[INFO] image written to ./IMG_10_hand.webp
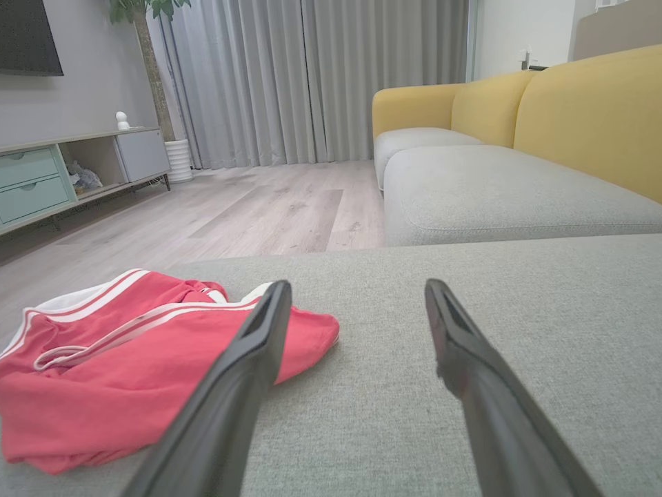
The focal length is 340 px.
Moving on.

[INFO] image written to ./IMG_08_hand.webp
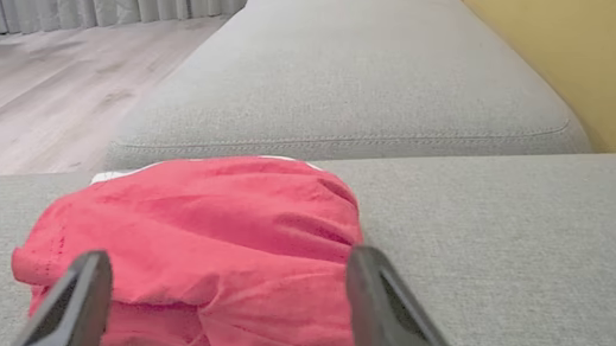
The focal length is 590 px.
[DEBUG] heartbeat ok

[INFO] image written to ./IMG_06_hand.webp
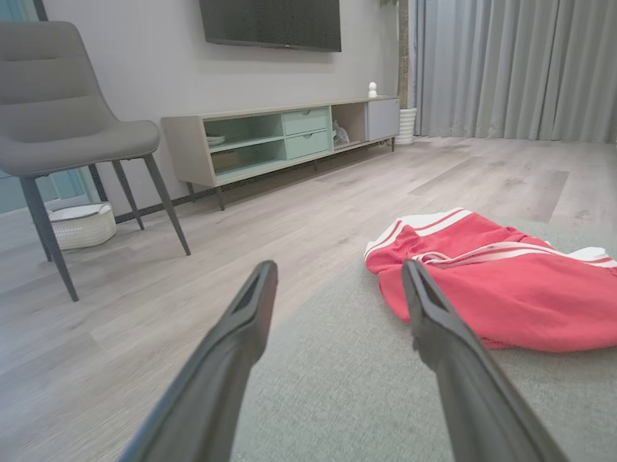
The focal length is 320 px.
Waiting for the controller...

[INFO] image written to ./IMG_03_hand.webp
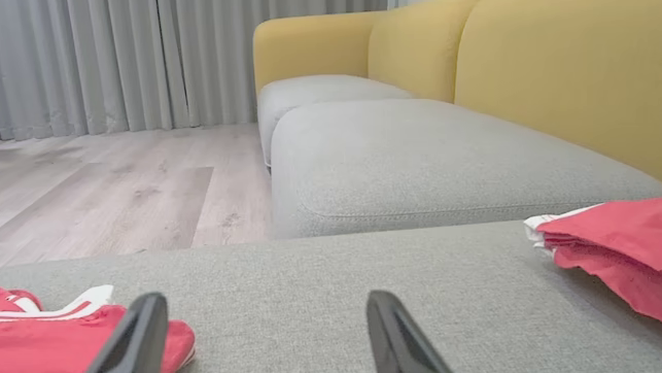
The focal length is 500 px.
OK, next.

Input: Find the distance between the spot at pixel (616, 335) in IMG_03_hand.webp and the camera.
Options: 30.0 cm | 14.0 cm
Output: 30.0 cm
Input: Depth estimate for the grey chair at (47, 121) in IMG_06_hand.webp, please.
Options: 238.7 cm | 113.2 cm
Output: 113.2 cm
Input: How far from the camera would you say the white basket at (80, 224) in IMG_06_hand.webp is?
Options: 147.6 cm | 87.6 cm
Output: 147.6 cm
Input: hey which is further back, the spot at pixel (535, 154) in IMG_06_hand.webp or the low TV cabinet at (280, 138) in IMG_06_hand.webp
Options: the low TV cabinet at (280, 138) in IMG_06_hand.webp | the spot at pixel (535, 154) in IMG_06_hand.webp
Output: the spot at pixel (535, 154) in IMG_06_hand.webp
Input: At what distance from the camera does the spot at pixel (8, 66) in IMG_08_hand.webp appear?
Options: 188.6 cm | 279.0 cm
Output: 279.0 cm
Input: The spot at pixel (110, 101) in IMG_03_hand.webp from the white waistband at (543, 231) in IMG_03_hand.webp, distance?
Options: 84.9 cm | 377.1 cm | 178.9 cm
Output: 377.1 cm
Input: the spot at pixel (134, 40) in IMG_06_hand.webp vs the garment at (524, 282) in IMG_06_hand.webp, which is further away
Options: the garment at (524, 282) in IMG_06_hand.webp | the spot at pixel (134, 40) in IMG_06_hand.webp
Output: the spot at pixel (134, 40) in IMG_06_hand.webp
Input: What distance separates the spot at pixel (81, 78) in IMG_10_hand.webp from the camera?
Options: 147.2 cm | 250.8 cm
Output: 250.8 cm
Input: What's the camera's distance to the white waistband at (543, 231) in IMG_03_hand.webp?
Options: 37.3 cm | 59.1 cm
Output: 37.3 cm
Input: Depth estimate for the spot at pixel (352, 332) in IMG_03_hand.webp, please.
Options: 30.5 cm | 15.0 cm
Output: 30.5 cm
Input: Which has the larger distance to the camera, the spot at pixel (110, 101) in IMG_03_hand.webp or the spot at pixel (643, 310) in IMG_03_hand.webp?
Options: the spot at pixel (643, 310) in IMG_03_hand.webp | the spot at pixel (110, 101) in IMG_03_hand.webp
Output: the spot at pixel (110, 101) in IMG_03_hand.webp
